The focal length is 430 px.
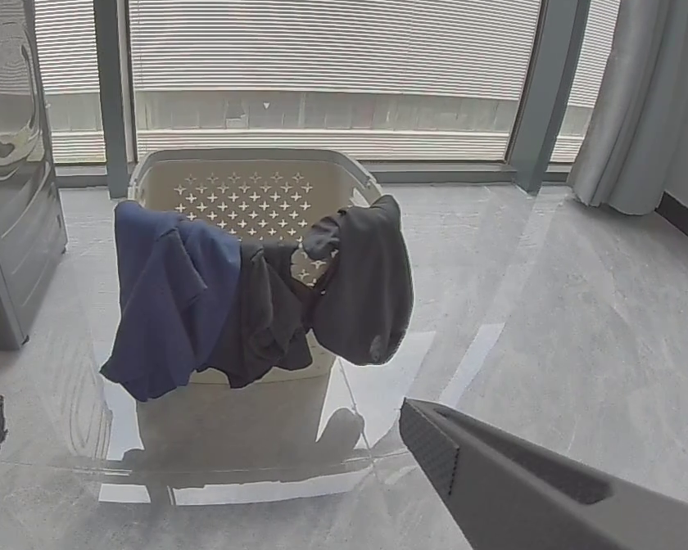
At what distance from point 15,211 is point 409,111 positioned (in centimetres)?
127.9

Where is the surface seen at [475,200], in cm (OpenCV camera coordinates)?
(46.1, -24.1, 151.6)

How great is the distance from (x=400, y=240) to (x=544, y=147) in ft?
4.028

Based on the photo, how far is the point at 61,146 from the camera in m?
1.114

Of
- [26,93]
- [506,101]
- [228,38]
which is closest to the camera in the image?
[26,93]

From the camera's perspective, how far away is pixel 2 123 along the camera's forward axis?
0.503 meters

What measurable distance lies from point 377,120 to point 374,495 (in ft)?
3.830

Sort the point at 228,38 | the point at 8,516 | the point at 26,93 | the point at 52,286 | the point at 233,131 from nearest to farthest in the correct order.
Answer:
the point at 8,516 < the point at 26,93 < the point at 52,286 < the point at 228,38 < the point at 233,131

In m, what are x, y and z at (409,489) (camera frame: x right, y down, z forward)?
(0.115, 0.333, 0.674)

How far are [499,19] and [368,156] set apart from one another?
0.673 m

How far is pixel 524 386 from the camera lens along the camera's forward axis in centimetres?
88.6

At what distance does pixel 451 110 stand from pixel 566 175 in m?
0.638

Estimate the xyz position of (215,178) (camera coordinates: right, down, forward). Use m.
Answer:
(-0.225, -0.171, 0.731)

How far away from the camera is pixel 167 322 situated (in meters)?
0.517

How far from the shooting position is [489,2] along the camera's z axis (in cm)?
130.2

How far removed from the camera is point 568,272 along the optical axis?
124.7 cm

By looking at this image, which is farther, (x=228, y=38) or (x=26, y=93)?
(x=228, y=38)

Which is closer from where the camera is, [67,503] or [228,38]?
[67,503]

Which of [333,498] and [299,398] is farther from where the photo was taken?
[299,398]

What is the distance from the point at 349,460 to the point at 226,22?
3.738 feet

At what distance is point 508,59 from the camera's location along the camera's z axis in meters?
1.462

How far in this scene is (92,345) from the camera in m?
0.728

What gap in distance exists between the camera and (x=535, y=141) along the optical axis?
156.1cm
